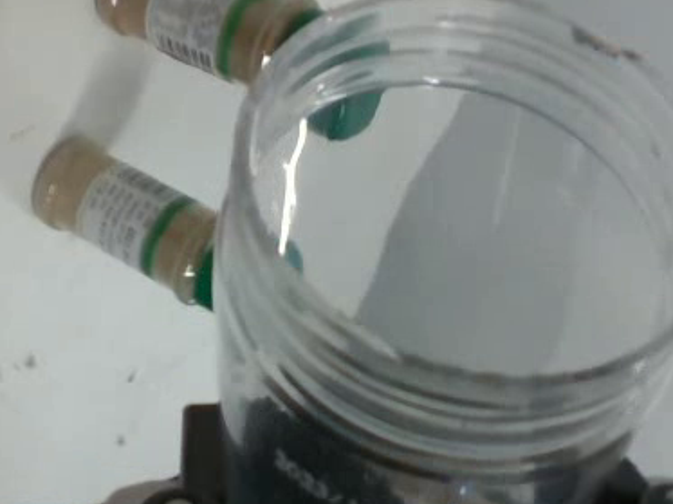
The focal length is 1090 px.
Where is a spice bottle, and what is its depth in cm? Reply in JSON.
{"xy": [91, 194], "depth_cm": 40.6}
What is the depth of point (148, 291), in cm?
53.6
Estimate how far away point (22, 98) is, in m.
0.387
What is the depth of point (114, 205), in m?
0.402
